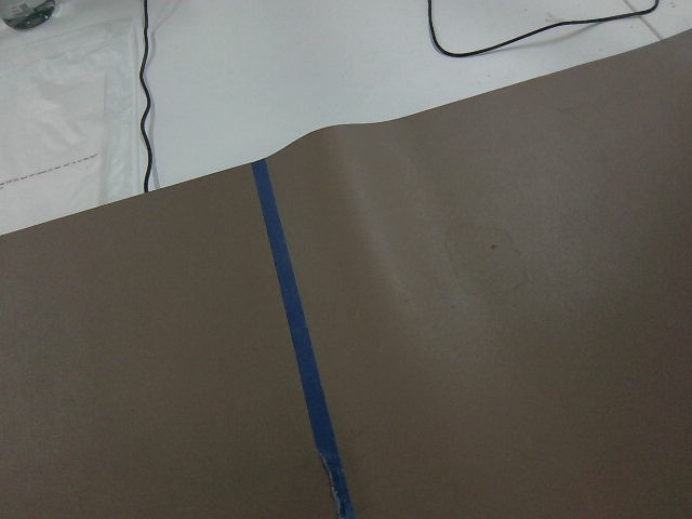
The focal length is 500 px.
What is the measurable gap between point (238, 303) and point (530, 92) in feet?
0.794

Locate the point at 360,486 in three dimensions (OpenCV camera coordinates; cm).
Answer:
(0.7, 10.6, 23.9)

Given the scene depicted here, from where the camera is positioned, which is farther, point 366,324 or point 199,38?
point 199,38

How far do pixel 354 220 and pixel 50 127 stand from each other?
1.390 ft

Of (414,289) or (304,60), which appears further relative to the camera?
(304,60)

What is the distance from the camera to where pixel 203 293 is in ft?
0.990

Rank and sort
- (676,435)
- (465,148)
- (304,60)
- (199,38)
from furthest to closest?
(199,38) > (304,60) > (465,148) > (676,435)

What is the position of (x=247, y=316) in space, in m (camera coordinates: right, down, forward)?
(-0.057, 0.031, 0.291)

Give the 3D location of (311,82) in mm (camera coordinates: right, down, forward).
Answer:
(-37, -192, 536)

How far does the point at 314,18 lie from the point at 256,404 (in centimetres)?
48.5

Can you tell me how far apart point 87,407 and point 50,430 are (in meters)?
0.022

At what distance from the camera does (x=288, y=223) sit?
1.044 ft

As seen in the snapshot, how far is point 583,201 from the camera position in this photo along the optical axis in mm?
299

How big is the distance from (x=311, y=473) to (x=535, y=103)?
273 millimetres

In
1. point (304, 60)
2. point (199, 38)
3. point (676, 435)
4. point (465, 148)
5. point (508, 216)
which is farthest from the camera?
point (199, 38)

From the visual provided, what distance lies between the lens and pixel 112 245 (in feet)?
1.077

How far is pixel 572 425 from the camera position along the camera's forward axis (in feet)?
0.787

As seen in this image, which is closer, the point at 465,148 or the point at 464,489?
the point at 464,489

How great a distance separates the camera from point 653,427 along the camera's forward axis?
23.5 cm

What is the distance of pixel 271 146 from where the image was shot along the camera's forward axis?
49.8 centimetres

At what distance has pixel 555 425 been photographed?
241mm

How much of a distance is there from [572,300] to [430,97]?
30.2cm

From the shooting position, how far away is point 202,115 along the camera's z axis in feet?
1.740
